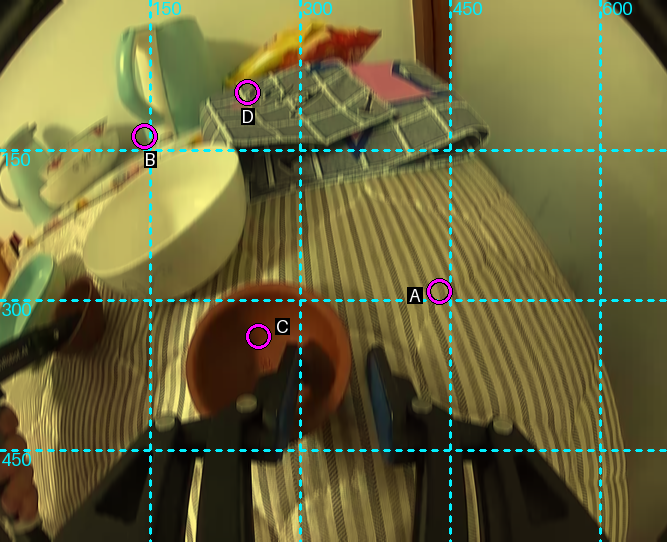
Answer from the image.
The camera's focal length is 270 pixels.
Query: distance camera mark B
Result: The camera is 16.3 in from mark B.
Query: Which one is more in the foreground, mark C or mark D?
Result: Mark C is the nearer one.
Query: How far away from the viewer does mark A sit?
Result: It's about 5.8 in away.
